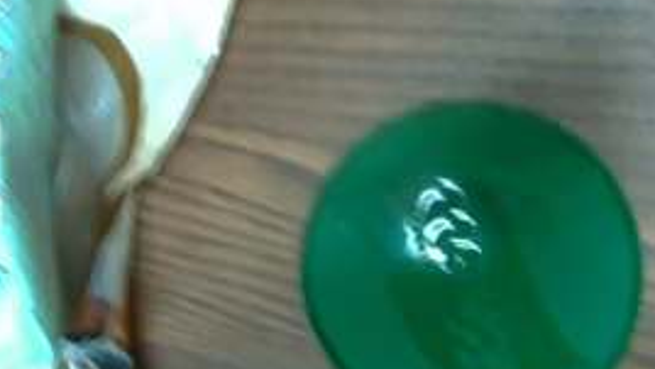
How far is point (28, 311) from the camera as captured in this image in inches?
7.82

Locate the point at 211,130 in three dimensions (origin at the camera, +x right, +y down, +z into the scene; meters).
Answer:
(-0.035, -0.016, 0.251)

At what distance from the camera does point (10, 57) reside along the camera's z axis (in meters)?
0.216

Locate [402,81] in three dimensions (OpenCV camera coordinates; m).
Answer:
(0.022, -0.030, 0.234)

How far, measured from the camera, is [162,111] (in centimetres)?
24.1

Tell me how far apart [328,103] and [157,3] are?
5.7cm

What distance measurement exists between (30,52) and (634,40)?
0.537 feet

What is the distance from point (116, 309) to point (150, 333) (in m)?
0.019

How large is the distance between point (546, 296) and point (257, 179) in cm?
12.8

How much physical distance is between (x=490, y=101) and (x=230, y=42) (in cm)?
8.1

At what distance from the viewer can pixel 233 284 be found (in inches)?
9.88

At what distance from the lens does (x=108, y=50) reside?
23.8cm

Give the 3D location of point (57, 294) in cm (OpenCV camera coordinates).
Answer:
(-7.1, 2.9, 21.5)

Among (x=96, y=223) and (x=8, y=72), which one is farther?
(x=96, y=223)

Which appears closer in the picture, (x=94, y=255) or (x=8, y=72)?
(x=8, y=72)

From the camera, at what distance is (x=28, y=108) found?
0.217 meters

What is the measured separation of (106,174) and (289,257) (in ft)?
0.194

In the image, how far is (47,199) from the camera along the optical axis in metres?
0.221

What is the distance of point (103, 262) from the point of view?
242mm

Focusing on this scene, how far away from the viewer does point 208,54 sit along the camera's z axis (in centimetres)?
24.2
